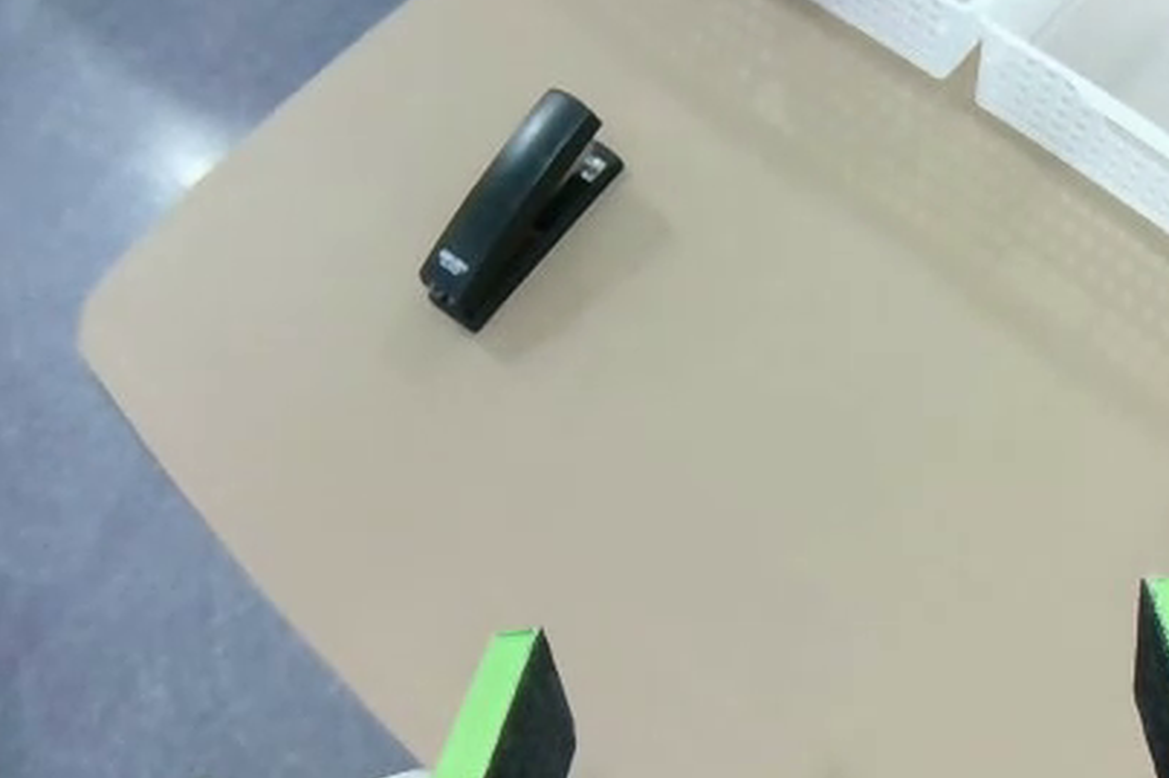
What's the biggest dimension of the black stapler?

Around 11.6 centimetres.

